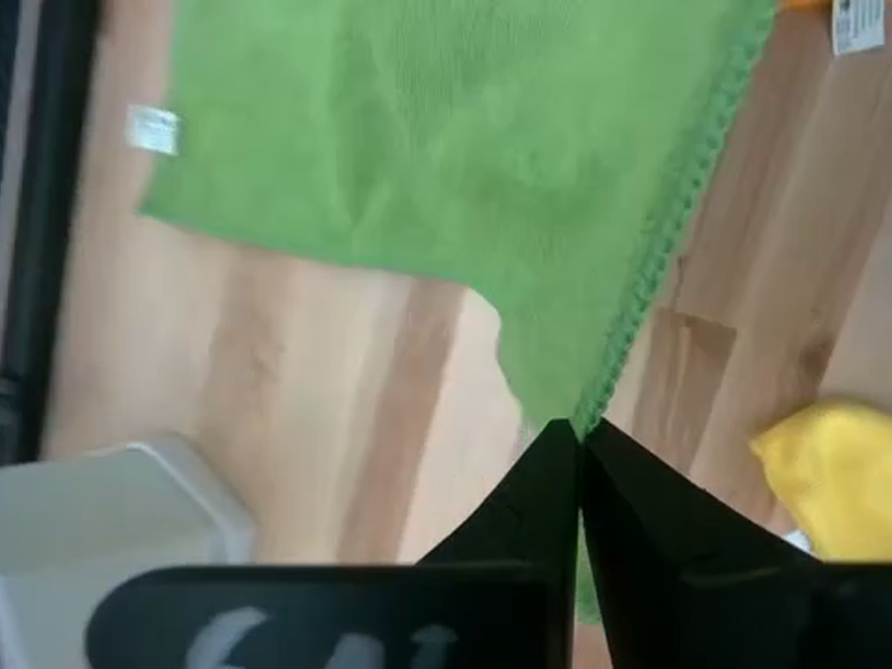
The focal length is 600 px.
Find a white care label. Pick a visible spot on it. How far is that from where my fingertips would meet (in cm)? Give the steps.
Where the fingertips would meet: at (574, 446), depth ≈ 11.0 cm
White care label: at (853, 26), depth ≈ 25.5 cm
Forward = object depth - fingertip depth = 25.5 - 11.0 = 14.5 cm
Right of the fingertips ≈ 13.4 cm
Down from the fingertips ≈ -15.4 cm
Total distance = sqrt(forward^2 + right^2 + down^2) = sqrt(14.5^2 + 13.4^2 + (-15.4)^2) = 25.0 cm
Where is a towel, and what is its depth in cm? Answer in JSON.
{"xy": [469, 142], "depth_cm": 28.3}
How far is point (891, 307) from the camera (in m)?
0.269
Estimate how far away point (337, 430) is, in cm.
32.0
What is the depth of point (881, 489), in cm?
26.6
